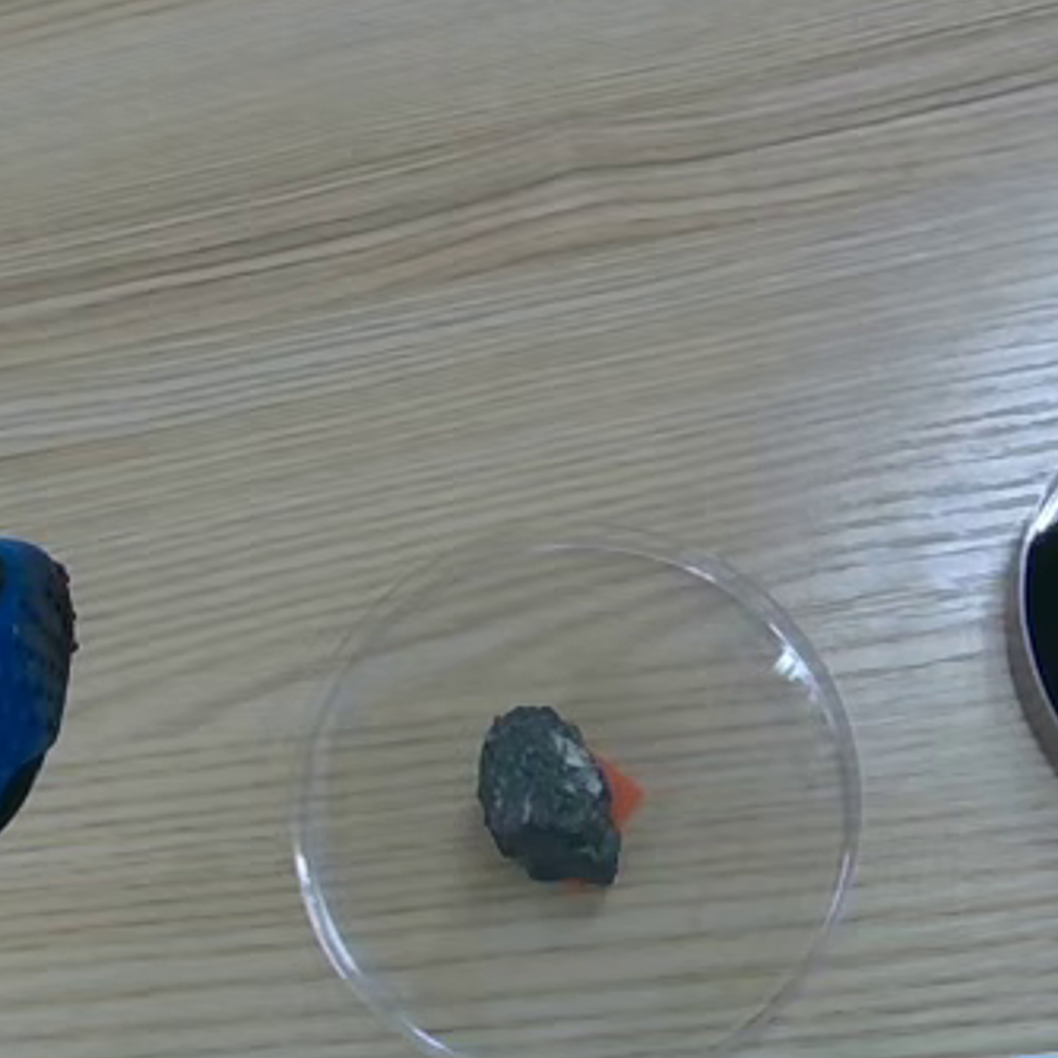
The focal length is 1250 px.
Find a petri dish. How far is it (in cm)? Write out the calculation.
Pixel: (631, 983)
Endpoints: (299, 810), (856, 810)
Size in the image = 856 − 299 = 557 px
Actual size ≈ 9.3 cm
Distance = focal length × actual size / size in the image = 1250 × 9.3 / 557 = 20.9 cm
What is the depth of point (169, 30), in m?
0.287
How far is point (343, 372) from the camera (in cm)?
24.6
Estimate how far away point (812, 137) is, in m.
0.243
